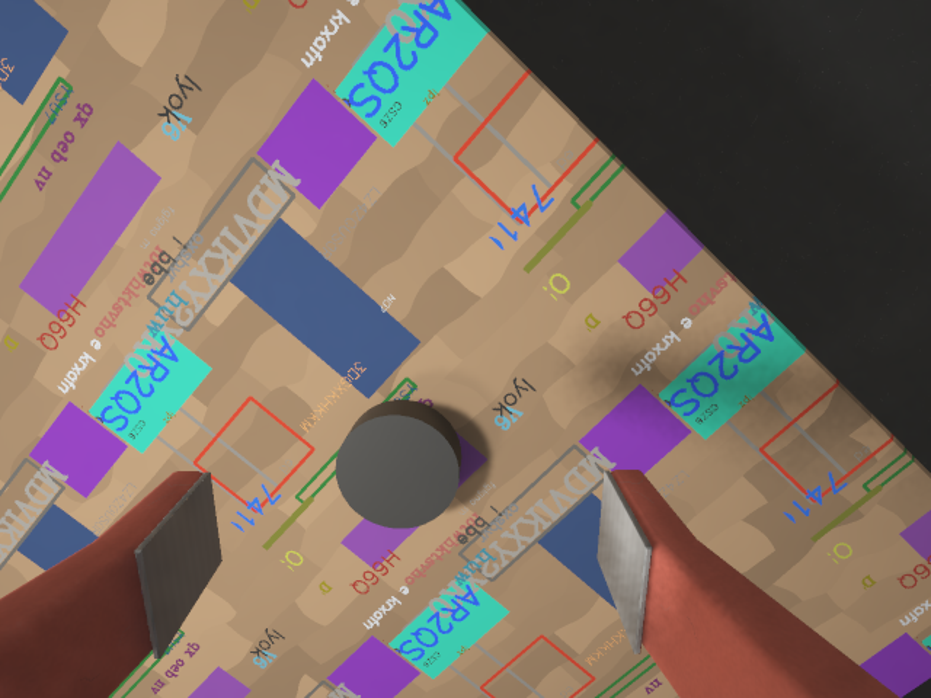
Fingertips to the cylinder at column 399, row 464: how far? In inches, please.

The gap is 5.0 in.

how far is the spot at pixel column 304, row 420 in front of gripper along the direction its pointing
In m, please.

About 0.141 m.

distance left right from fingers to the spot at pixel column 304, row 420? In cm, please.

I'd say 6.3 cm to the left.

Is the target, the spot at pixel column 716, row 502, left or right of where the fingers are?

It's right for the spot at pixel column 716, row 502.

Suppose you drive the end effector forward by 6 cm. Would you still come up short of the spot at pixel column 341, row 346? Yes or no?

Yes.

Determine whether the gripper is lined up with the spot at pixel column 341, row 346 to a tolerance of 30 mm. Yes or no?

No.

